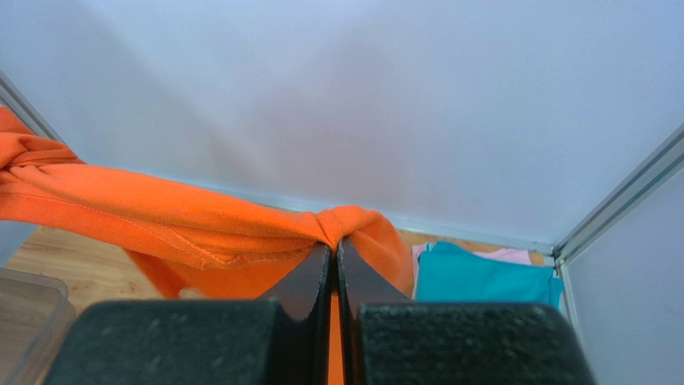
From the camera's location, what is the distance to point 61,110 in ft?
2.370

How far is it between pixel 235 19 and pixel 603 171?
63.1 cm

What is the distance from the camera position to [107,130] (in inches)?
29.43

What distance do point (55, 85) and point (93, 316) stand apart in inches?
33.47

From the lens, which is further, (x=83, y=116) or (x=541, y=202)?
(x=83, y=116)

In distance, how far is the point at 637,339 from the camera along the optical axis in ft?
1.757

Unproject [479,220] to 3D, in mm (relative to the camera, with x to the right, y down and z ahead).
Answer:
(310, 64, 751)

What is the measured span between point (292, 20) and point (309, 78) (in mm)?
92

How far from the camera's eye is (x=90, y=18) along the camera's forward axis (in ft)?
1.727

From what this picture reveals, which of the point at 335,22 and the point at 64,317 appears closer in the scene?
the point at 335,22

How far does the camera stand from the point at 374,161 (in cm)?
66.1

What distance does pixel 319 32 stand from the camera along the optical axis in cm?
47.2

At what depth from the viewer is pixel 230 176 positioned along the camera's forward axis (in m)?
0.797

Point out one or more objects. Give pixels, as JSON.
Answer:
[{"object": "pale pink t-shirt", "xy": [502, 255]}]

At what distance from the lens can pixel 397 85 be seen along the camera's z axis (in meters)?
0.517

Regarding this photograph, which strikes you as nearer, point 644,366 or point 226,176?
point 644,366

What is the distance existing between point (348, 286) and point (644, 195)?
693 millimetres

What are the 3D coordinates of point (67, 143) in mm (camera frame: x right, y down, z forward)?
(-650, -116, 819)
